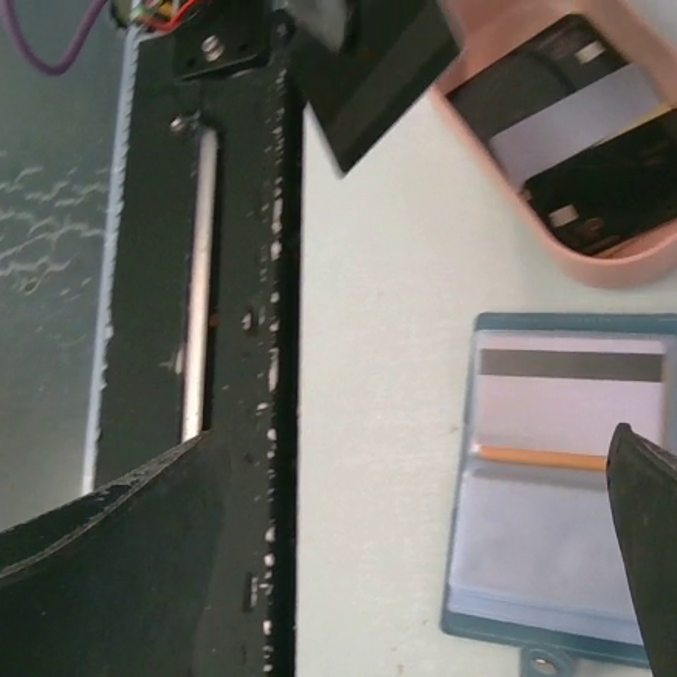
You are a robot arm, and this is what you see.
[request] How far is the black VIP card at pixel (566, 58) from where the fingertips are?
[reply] 11.5 in
